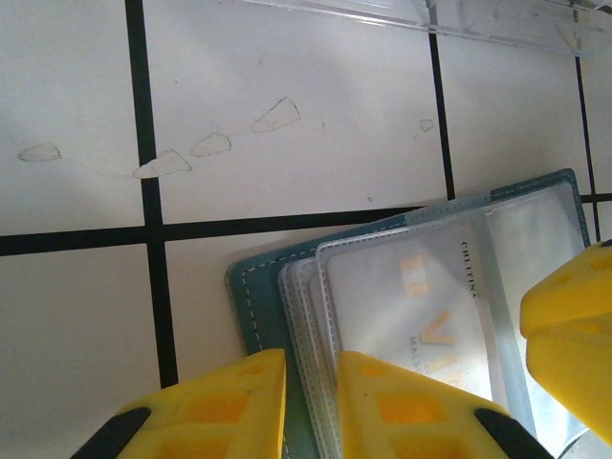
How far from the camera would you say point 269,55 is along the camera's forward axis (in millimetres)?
104

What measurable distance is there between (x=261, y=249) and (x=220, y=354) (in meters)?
0.028

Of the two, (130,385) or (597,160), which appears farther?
(597,160)

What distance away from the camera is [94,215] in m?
0.081

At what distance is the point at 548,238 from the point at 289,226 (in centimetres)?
10.8

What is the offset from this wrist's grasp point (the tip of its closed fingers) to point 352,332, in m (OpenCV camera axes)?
(0.011, -0.008, 0.006)

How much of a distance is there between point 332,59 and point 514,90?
0.296 feet

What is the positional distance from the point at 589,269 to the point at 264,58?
11.5 cm

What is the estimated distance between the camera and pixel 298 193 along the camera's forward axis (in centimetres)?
10.5

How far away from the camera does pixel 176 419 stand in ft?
0.204

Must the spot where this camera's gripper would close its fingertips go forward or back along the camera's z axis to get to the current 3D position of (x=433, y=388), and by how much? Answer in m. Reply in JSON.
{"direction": "back", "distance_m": 0.022}

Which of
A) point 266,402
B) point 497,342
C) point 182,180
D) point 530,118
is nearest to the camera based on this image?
point 266,402

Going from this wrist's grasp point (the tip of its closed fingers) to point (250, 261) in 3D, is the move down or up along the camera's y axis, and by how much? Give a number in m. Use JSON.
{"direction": "up", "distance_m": 0.027}

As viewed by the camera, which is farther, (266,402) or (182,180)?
(182,180)

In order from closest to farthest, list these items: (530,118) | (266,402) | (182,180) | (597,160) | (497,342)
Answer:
(266,402), (182,180), (497,342), (530,118), (597,160)

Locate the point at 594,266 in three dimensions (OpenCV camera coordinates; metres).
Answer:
(0.091, 0.011, 0.117)

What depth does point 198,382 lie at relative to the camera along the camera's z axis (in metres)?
0.073

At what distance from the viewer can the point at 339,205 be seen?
11.2cm

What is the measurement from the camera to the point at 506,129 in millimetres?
152

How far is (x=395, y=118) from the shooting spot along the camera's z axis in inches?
4.89

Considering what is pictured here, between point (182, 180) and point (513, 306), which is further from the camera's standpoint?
point (513, 306)

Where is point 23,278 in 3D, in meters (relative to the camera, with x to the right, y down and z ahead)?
(-0.056, 0.009, 0.075)

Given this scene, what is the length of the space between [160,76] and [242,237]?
0.044m

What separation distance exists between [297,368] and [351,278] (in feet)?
0.089

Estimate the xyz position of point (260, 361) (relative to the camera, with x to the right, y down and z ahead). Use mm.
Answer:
(-10, 29, 84)

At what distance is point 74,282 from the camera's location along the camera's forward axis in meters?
0.079

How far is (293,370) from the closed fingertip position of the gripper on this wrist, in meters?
0.005
